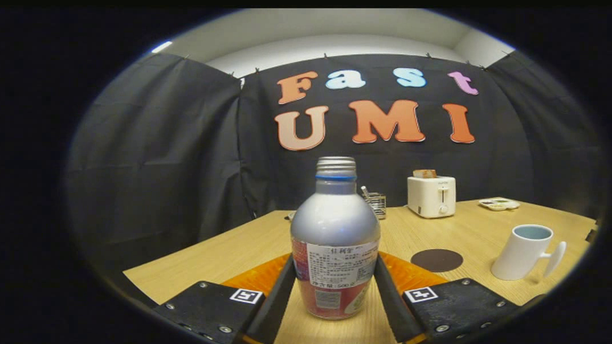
**Question:** So how far is the bottle at (335, 245) from point (203, 102)? Use cm. No need to be exact. Say it as you would aloud.
**Answer:** one hundred seventeen centimetres

**Question:** Roughly how far is the white toaster at (431, 196) from point (326, 151) in the actual scene? Use cm. No need to be exact. Say it as you would aloud.
**Answer:** sixty-three centimetres

**Question:** Depth-wise, how much farther is the white toaster at (431, 196) than the bottle at (335, 245)? Use cm. No need to be exact. Say it as you would aloud.
**Answer:** thirty-six centimetres

**Question:** How far into the scene is point (269, 267), counting from the camera? Use cm. No need to be exact. Say it as you would aloud.
**Answer:** eleven centimetres

**Question:** What distance separates point (203, 102) from the camera? Use cm. No need to be exact. Say it as you would aloud.
**Answer:** ninety-two centimetres

**Question:** What's the distance to point (326, 151) from the camera position? Use cm. No need to be exact. Say it as you would aloud.
**Answer:** ninety-nine centimetres

**Question:** closer to camera: point (216, 221) or point (331, 253)?
**Answer:** point (331, 253)

**Question:** Which one's further back, point (243, 187) or point (482, 168)?
**Answer:** point (243, 187)

